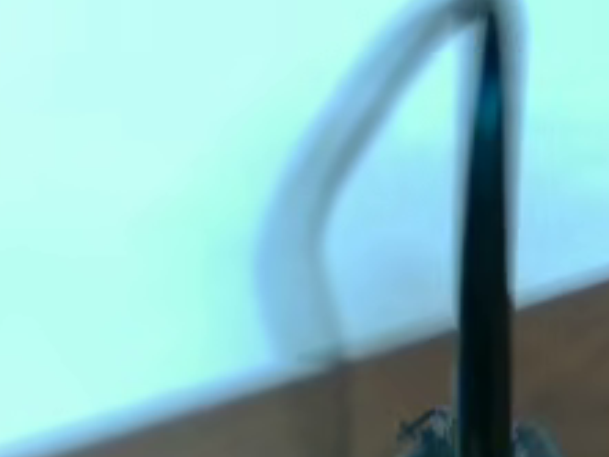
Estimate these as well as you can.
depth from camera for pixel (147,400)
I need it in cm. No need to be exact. 56 cm.
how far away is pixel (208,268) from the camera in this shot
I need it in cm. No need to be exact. 50 cm.
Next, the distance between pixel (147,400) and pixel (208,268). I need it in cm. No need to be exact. 11 cm.
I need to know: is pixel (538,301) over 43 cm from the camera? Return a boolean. True
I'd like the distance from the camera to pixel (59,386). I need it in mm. 534 mm.
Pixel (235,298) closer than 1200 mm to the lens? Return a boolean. True
